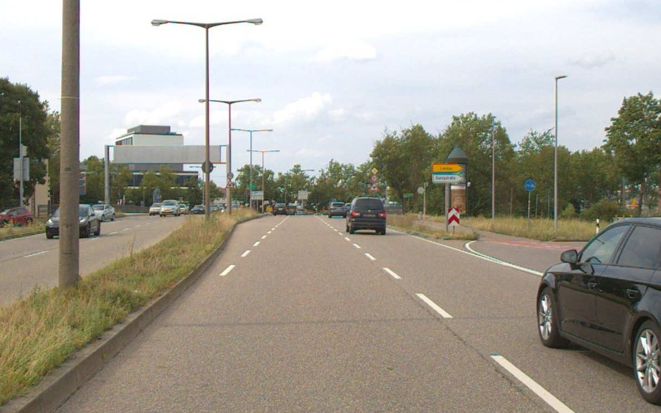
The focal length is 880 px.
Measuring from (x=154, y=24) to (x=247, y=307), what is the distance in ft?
114

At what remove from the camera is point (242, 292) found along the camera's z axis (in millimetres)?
14452

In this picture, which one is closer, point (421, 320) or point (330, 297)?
point (421, 320)

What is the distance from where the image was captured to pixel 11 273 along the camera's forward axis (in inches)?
730

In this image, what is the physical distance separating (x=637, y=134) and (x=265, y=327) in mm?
76041

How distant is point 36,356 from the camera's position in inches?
253

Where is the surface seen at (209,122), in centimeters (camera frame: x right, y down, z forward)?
(-616, -410, 4473)

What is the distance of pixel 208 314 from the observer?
11.6 metres

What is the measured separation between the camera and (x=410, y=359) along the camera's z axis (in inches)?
339

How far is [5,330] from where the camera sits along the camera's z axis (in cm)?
689

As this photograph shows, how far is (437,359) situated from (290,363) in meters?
1.46

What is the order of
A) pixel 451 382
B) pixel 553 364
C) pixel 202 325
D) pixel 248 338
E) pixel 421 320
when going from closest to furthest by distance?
pixel 451 382 → pixel 553 364 → pixel 248 338 → pixel 202 325 → pixel 421 320

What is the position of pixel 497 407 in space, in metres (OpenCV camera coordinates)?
(1.24, 1.42, 6.61)

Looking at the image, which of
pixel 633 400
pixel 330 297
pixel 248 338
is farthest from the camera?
pixel 330 297

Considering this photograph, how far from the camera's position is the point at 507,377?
774 cm

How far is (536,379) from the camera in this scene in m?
7.72

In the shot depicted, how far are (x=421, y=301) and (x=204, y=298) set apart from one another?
10.8 feet

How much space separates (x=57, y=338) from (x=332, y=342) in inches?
138

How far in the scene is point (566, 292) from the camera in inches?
361

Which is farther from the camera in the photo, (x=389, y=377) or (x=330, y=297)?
(x=330, y=297)

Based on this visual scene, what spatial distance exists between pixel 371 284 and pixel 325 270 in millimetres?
3244

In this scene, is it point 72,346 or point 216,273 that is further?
point 216,273

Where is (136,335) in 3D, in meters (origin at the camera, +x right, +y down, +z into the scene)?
(-2.09, 1.33, 9.47)
